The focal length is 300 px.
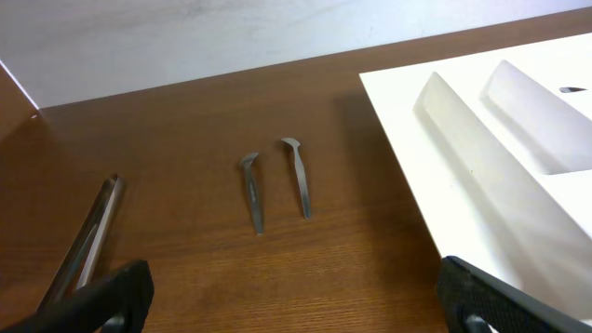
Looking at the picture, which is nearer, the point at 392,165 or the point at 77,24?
the point at 392,165

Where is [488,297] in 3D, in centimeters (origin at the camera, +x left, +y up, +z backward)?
(-4.6, -3.1, -7.1)

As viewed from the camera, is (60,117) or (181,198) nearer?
(181,198)

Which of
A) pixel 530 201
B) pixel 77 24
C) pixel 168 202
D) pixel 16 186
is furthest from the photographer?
pixel 77 24

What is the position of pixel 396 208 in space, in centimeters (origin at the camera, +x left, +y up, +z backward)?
(-9.6, -4.0, -28.7)

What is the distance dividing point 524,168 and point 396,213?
108 millimetres

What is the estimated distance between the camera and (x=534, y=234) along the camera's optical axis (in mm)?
230

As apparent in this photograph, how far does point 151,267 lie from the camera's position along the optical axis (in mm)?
283

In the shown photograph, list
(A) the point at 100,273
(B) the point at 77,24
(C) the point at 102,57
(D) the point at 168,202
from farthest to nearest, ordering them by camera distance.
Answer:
(C) the point at 102,57
(B) the point at 77,24
(D) the point at 168,202
(A) the point at 100,273

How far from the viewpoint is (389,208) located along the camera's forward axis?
288 millimetres

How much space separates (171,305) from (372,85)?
1.066 feet

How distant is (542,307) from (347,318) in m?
0.179

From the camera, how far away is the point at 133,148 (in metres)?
0.447

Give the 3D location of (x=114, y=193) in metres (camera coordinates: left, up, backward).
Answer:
(0.217, -0.032, -0.361)

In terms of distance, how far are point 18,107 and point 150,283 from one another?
71.9cm

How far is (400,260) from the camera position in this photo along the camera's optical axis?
0.247 meters

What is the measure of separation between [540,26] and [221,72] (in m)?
0.586

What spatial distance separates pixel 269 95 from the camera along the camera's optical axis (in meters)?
0.498

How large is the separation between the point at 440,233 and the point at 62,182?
0.468 m

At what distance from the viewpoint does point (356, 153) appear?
1.167 feet

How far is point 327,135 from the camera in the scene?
391mm

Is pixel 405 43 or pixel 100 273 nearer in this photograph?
pixel 100 273

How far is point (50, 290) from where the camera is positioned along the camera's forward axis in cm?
27.9
